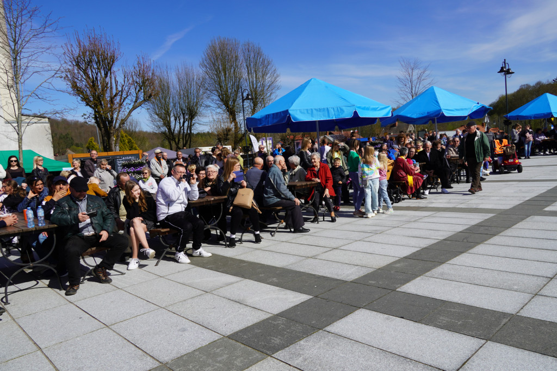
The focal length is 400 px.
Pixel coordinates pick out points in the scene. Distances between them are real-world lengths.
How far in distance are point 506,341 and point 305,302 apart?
1793mm

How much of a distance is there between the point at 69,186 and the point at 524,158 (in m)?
23.4

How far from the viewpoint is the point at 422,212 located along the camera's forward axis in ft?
28.1

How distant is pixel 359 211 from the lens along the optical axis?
8781 millimetres

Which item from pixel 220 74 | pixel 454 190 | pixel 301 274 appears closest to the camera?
pixel 301 274

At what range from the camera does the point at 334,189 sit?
9469 mm

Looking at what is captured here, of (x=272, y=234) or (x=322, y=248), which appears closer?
(x=322, y=248)

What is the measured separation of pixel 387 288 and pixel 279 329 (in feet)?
4.71

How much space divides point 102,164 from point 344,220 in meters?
5.83

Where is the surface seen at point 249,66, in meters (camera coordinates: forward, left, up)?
(40.66, 2.93, 12.25)

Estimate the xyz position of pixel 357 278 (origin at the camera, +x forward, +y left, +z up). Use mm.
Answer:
(4688, -930, -1104)

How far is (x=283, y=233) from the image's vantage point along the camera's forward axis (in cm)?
771

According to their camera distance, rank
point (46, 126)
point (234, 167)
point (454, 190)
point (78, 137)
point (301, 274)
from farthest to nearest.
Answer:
point (78, 137) → point (46, 126) → point (454, 190) → point (234, 167) → point (301, 274)

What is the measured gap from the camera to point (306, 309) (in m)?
3.89

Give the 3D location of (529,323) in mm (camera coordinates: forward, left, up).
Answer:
(3260, -2066, -1139)

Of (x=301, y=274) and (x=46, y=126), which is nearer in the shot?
(x=301, y=274)

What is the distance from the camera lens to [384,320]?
3531 mm

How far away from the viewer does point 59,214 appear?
4.83 m

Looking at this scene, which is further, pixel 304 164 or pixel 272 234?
pixel 304 164

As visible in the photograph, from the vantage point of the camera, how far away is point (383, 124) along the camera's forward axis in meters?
11.9

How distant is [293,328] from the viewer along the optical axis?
3.51 meters

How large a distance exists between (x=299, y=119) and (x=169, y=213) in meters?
3.64

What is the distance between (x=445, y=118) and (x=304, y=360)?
42.3 ft
